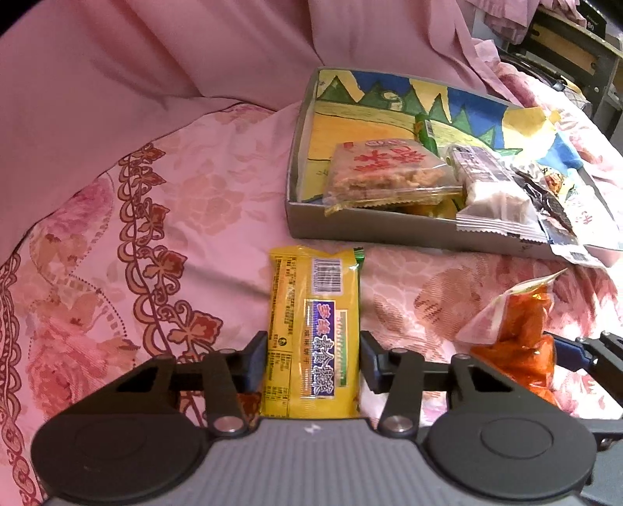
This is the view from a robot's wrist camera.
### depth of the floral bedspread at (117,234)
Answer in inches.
Somewhere near 7.1 inches.

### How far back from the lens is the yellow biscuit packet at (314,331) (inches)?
Close to 5.4 inches.

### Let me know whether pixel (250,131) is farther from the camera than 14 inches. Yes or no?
No.

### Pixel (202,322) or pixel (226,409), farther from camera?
That's pixel (202,322).

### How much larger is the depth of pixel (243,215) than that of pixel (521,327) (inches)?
Roughly 2.7 inches farther from the camera.

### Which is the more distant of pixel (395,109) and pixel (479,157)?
Pixel (395,109), by depth.

